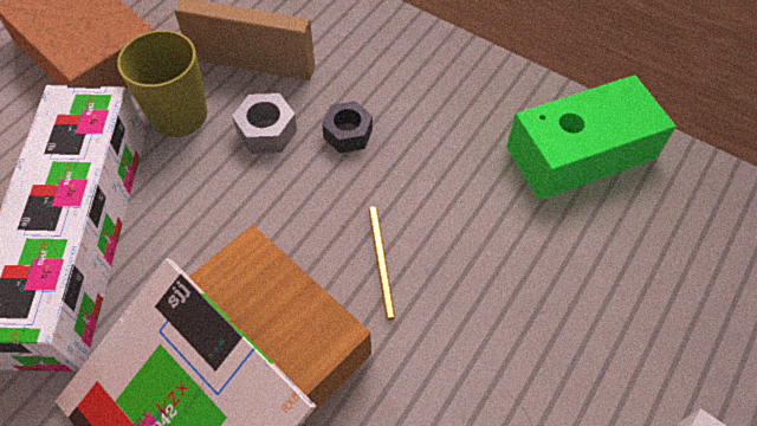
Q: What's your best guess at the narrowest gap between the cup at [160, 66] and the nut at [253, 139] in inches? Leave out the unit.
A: 1
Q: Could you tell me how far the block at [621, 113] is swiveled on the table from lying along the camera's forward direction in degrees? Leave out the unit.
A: 68
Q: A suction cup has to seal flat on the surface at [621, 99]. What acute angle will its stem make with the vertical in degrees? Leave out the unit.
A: 0
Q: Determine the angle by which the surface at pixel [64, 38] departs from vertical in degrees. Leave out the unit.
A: 90
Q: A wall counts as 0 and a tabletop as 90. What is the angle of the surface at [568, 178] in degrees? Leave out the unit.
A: 0
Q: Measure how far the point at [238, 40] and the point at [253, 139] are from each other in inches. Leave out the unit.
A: 3
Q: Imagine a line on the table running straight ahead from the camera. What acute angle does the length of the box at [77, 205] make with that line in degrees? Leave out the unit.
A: 1
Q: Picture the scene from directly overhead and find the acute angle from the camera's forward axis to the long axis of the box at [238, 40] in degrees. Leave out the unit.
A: 78
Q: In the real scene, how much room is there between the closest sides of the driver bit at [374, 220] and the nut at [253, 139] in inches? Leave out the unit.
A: 3
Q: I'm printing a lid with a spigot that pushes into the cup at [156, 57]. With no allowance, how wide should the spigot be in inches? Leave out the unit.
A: 2
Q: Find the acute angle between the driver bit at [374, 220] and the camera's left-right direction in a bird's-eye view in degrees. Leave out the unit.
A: 82
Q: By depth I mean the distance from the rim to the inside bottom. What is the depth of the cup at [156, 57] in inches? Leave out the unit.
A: 2
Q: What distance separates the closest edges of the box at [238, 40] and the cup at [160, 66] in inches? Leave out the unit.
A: 1
